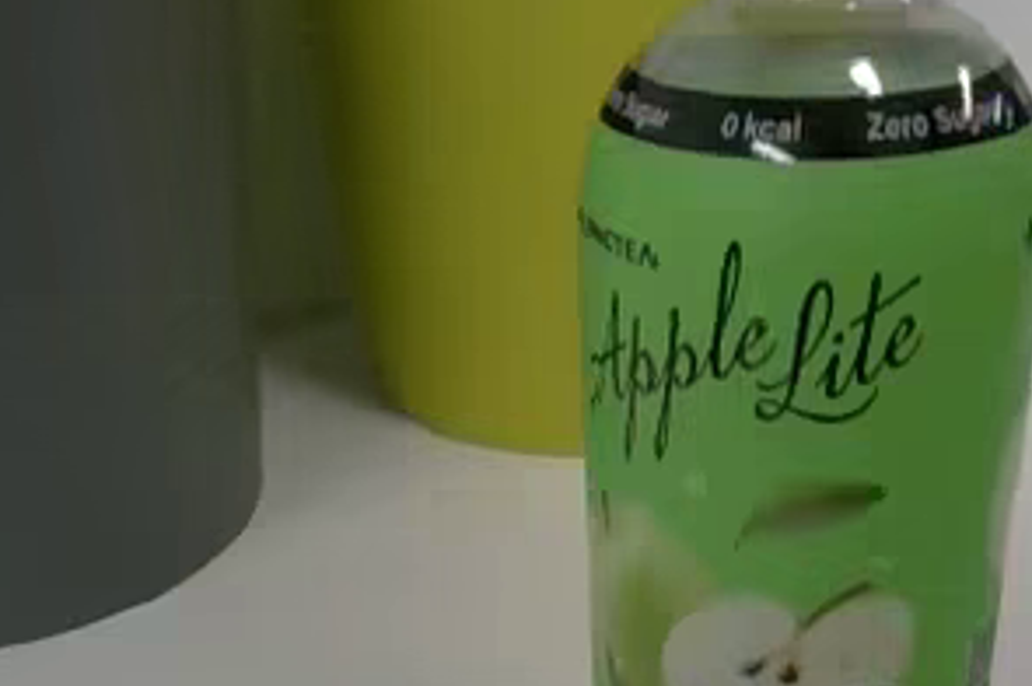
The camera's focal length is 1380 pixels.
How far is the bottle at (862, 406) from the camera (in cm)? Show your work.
Actual span ≈ 5.8 cm
Endpoints: (585, 406), (1026, 406)
Apparent span = 1026 − 585 = 441 px
Distance from the camera = focal length × actual span / apparent span = 1380 × 5.8 / 441 = 18.1 cm
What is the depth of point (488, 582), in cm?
37.6
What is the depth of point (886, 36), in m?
0.16
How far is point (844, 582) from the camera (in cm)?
17.8
